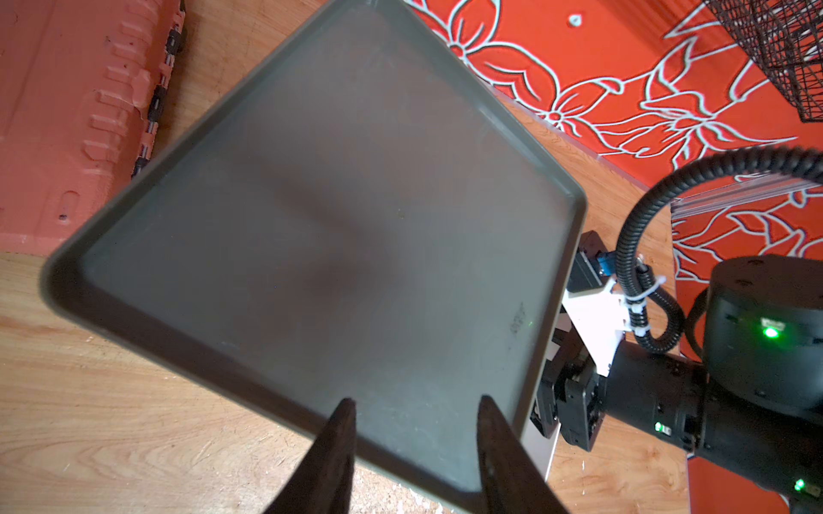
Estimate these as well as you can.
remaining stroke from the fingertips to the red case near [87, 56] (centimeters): 20.1
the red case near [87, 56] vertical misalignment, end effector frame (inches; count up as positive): 4.4
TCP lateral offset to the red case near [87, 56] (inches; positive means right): -10.1
